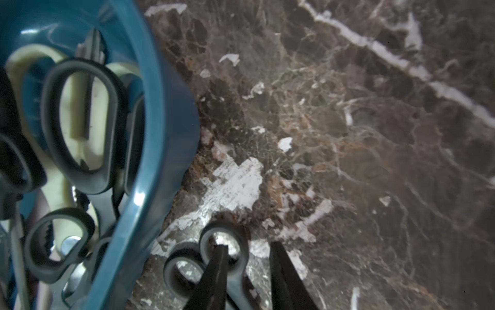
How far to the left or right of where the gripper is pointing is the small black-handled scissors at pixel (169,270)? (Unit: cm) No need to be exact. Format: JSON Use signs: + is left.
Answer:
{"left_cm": 5}
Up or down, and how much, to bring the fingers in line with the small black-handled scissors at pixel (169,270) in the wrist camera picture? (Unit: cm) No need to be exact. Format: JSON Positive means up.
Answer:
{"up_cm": -3}
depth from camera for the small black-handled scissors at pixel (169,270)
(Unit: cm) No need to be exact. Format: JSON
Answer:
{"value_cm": 12}
